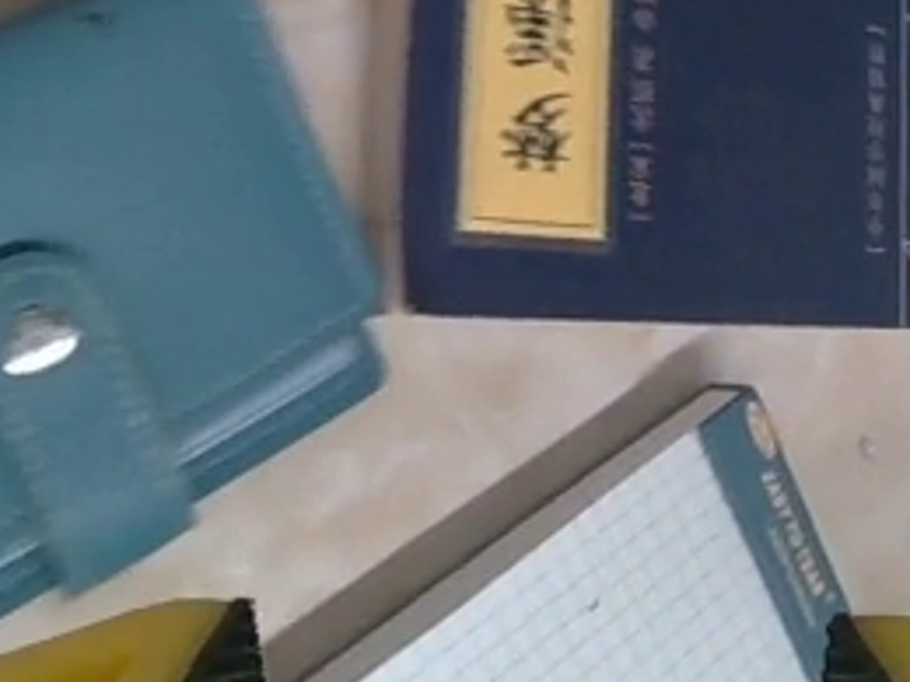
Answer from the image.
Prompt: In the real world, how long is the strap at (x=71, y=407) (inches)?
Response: 1.9 inches.

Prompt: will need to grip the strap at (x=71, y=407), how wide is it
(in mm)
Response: 21 millimeters.

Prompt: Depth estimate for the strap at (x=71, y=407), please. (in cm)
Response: 19.6 centimeters.

